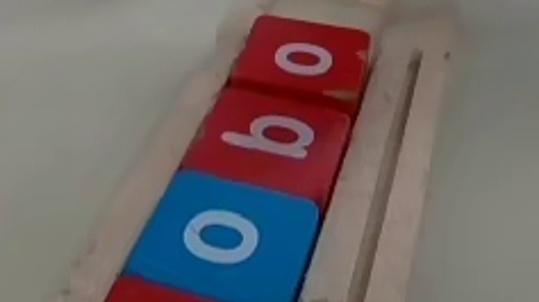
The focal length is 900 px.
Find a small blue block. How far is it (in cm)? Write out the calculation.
Location: (224, 239)
Opposite edges: (153, 216), (305, 265)
Apparent size = sqrt((305 - 153)**2 + (265 - 216)**2) = 160 px
True size ~ 3.0 cm
Distance from the camera = focal length * true size / apparent size = 900 * 3.0 / 160 = 16.9 cm
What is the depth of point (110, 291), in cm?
15.4
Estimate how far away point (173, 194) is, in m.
0.18
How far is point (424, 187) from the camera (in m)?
0.18
